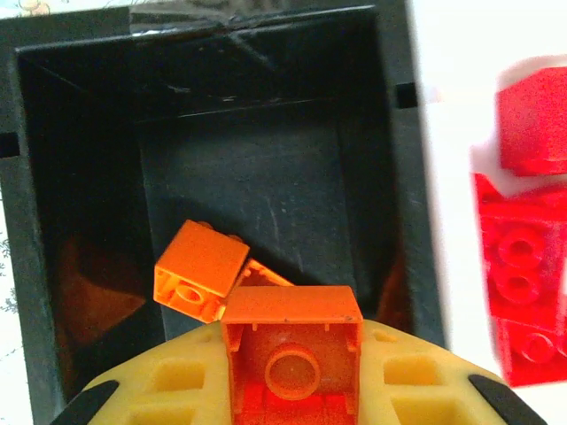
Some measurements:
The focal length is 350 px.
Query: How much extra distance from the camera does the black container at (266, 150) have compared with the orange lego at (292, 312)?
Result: 95 mm
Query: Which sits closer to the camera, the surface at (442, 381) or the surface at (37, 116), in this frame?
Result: the surface at (442, 381)
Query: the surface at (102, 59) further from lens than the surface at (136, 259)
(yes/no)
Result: no
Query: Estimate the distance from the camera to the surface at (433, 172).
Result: 96 mm
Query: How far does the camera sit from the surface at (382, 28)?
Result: 95 mm
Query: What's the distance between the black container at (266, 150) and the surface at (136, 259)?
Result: 78 mm
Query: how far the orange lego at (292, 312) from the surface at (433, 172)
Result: 56 mm
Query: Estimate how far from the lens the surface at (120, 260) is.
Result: 138 mm
